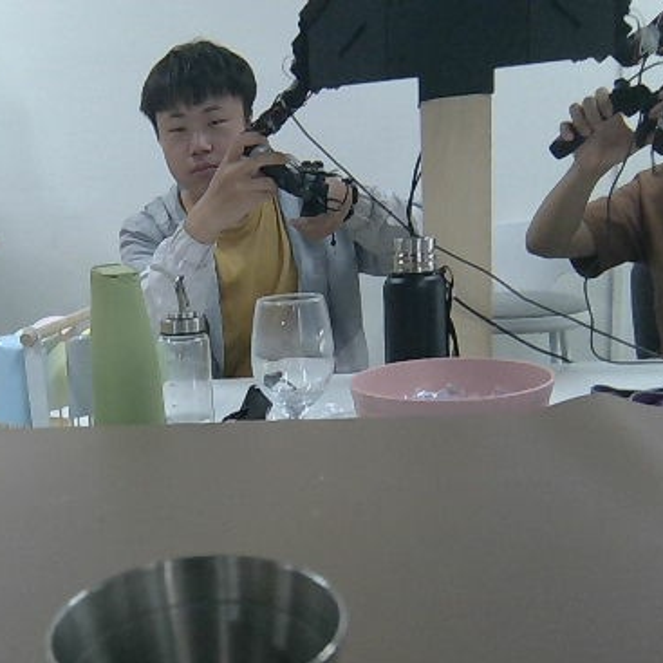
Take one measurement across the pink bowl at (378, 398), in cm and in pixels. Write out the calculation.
Actual span ≈ 19.7 cm
Opposite edges: (351, 387), (551, 387)
Apparent span = 551 - 351 = 200 px
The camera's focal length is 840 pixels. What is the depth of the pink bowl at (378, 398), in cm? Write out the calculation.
Distance from the camera = focal length · actual span / apparent span = 840 · 19.7 / 200 = 82.7 cm
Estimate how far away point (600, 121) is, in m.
1.173
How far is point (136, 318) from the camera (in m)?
0.781
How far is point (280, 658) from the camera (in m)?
0.150
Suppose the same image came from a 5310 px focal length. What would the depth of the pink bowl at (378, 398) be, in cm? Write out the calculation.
Distance from the camera = focal length · actual span / apparent span = 5310 · 19.7 / 200 = 523.0 cm
